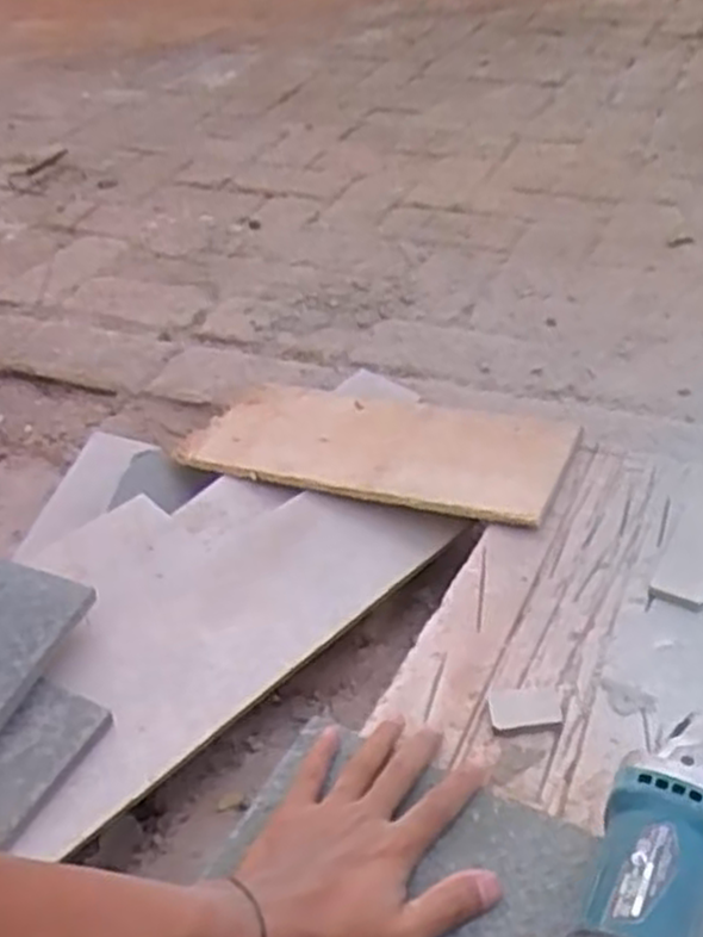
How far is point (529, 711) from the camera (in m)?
0.583
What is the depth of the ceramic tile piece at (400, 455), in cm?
84.3
